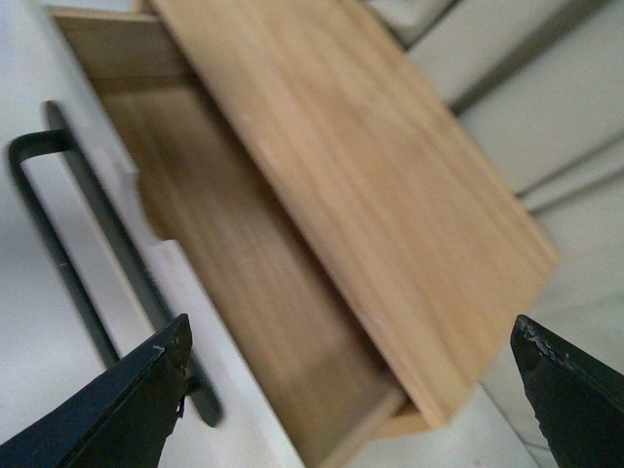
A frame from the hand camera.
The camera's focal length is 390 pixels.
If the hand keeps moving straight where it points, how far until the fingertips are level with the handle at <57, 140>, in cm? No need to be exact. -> 13
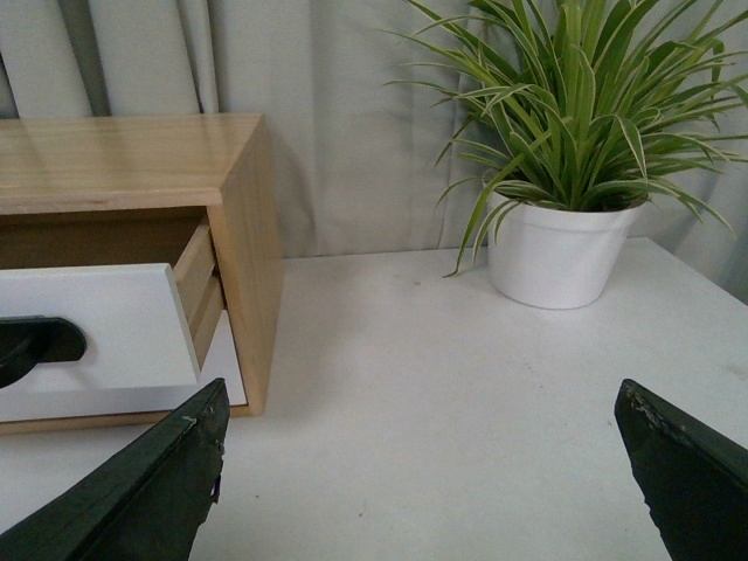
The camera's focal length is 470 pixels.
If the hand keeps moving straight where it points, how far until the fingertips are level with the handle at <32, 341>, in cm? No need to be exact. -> 11
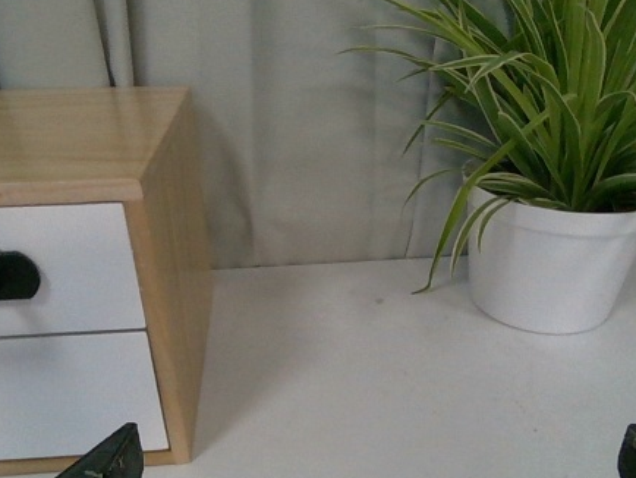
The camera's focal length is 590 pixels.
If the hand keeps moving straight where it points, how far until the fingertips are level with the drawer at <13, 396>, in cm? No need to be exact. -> 21
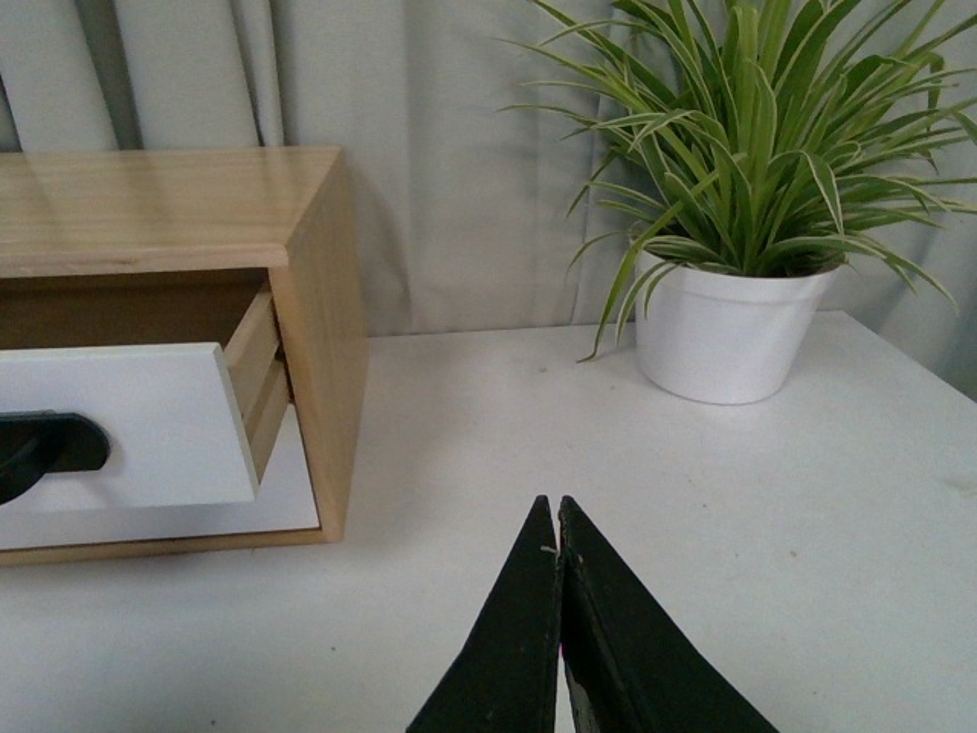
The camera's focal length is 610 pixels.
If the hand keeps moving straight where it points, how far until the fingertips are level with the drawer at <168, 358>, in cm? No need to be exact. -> 13
